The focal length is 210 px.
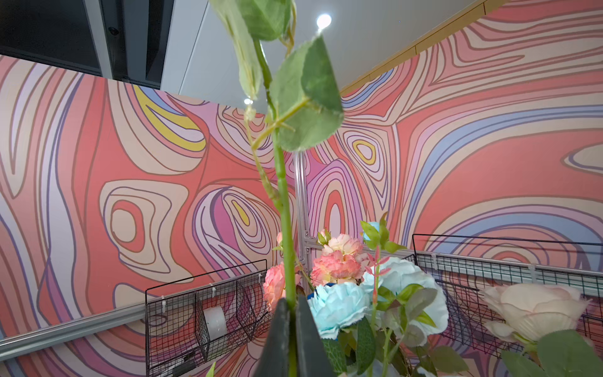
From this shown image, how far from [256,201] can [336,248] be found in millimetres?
459

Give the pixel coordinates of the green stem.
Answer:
[286, 228]

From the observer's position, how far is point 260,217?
78.1 centimetres

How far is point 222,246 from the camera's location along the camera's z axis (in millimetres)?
688

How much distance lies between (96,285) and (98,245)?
0.087 m

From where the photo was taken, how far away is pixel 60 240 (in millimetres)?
479

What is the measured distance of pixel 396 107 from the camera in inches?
23.78

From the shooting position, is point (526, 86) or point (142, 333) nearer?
point (526, 86)

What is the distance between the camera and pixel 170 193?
2.020 feet

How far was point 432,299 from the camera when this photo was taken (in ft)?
0.647

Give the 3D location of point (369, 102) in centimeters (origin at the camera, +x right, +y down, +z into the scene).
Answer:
(25.6, -25.7, 67.3)

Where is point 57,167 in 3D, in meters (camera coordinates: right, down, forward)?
(-0.537, -0.045, 0.488)

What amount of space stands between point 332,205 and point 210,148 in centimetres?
46.9

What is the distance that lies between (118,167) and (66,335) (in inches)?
14.45

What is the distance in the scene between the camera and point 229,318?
66.7cm

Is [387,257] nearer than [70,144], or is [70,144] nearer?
[387,257]

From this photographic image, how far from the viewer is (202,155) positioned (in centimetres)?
68.0

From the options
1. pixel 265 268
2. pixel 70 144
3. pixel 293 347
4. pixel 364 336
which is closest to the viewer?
pixel 293 347
